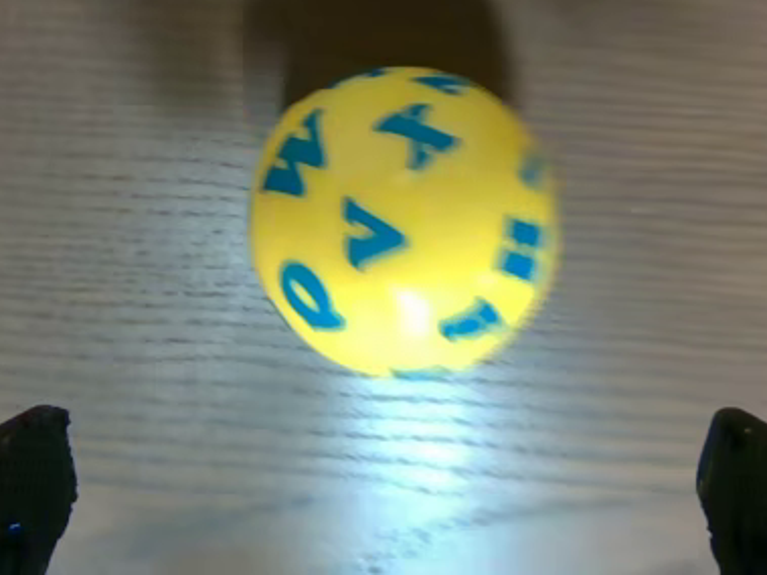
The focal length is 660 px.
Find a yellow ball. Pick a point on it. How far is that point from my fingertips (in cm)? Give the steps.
Where the fingertips would meet: pixel (371, 445), depth ≈ 9.5 cm
Yellow ball: pixel (405, 233), depth ≈ 11.3 cm
Forward = object depth − fingertip depth = 11.3 − 9.5 = 1.8 cm
Right of the fingertips ≈ 0.6 cm
Down from the fingertips ≈ -3.0 cm
Distance = √(forward² + right² + down²) = √(1.8² + 0.6² + (-3.0)²) = 3.5 cm
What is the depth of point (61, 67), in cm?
16.2
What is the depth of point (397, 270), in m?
0.11
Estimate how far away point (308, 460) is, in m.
0.20
